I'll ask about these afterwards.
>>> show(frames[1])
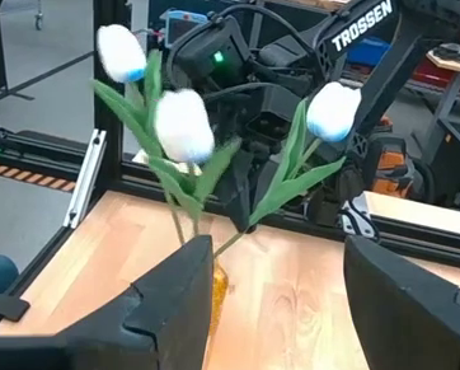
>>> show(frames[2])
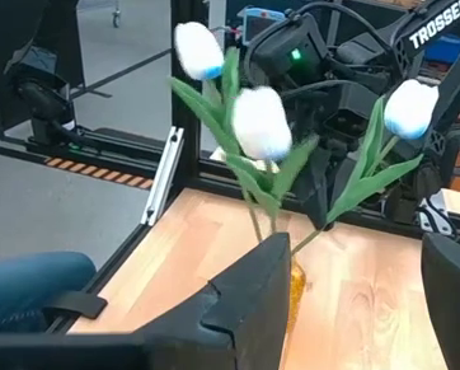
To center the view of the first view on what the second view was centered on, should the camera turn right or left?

left

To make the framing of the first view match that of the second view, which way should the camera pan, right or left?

left

